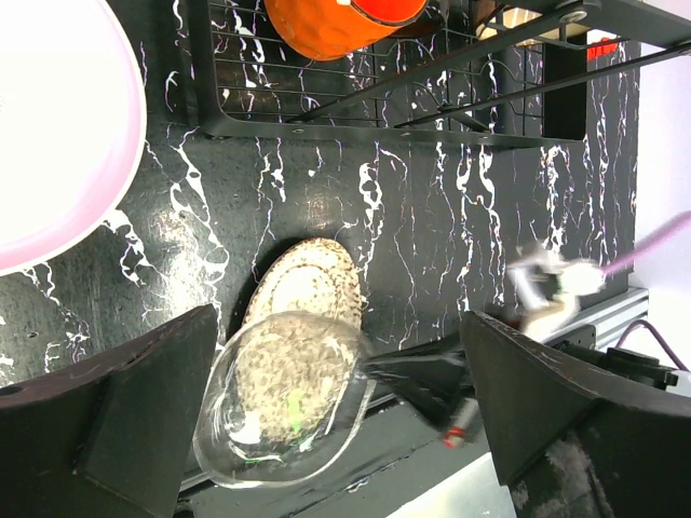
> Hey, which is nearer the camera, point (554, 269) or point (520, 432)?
point (520, 432)
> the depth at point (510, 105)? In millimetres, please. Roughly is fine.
496 millimeters
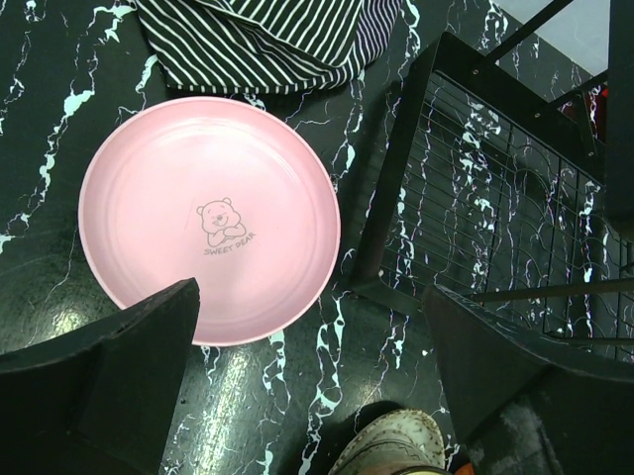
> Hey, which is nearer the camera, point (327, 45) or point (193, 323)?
point (193, 323)
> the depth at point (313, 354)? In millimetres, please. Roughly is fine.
335 millimeters
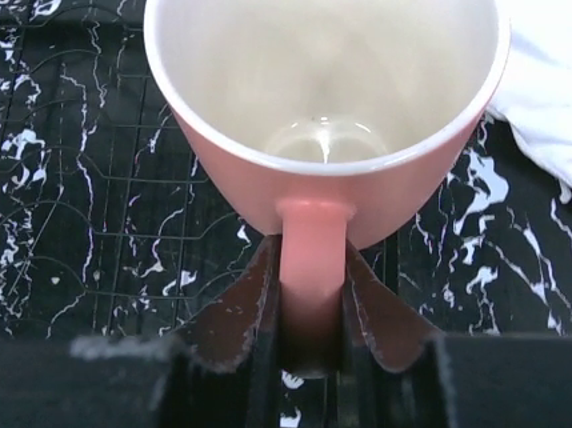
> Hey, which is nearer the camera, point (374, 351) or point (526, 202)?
point (374, 351)
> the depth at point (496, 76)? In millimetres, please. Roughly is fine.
105 millimeters
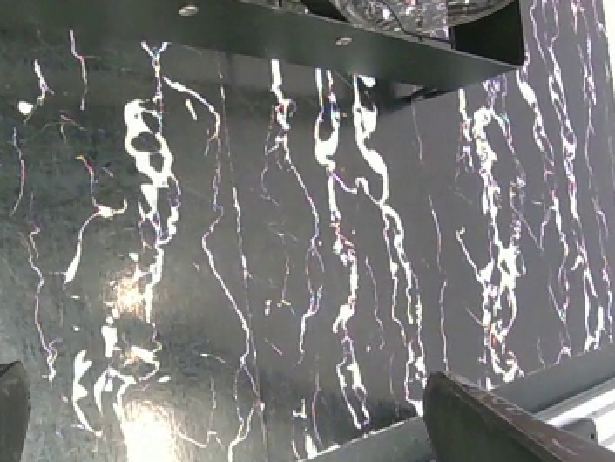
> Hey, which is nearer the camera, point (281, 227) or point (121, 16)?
point (121, 16)
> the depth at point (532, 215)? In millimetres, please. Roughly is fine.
595 millimeters
